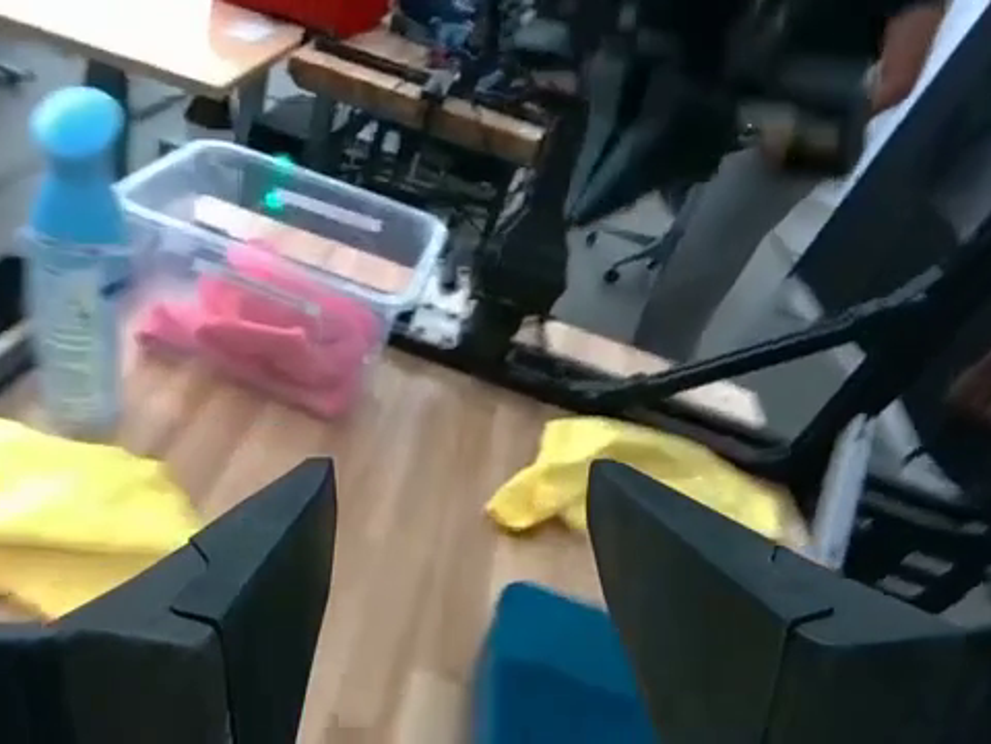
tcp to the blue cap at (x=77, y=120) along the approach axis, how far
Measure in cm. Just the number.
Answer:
33
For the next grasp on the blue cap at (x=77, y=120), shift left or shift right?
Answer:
left
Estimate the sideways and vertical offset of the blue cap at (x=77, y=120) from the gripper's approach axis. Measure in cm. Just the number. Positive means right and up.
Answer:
(-21, 6)
